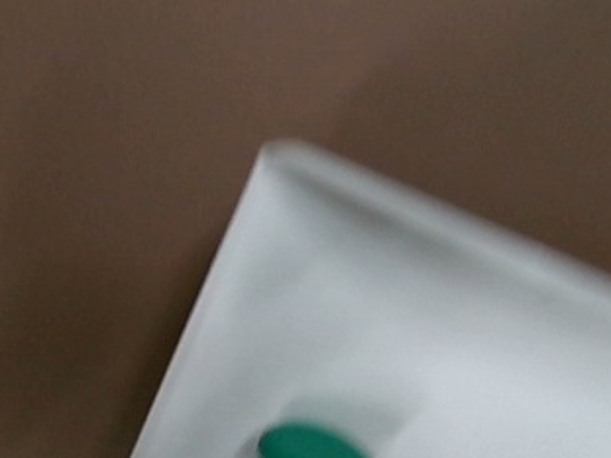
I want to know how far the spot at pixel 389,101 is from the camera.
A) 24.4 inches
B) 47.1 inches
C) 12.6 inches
C

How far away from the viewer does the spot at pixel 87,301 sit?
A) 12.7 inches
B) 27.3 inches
A

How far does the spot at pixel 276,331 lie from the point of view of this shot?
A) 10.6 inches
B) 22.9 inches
A

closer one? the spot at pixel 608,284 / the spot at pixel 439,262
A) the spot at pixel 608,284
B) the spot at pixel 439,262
B

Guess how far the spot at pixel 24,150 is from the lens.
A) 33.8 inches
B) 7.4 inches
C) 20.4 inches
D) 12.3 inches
D

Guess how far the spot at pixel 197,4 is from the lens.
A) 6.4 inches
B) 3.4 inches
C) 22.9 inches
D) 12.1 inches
D

